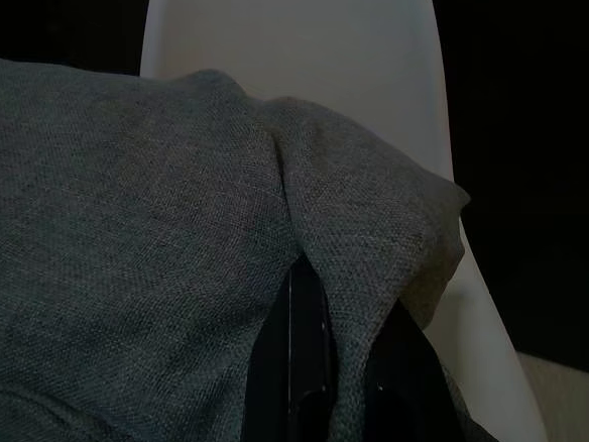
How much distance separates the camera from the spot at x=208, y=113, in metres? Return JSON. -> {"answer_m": 0.132}
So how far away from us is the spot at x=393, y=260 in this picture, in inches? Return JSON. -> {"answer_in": 3.2}
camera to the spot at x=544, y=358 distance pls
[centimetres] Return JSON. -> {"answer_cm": 88.3}
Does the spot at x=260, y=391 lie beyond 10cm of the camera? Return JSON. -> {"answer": false}
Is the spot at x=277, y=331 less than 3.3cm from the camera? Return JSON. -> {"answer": false}
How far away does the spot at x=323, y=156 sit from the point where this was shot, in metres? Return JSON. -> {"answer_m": 0.112}
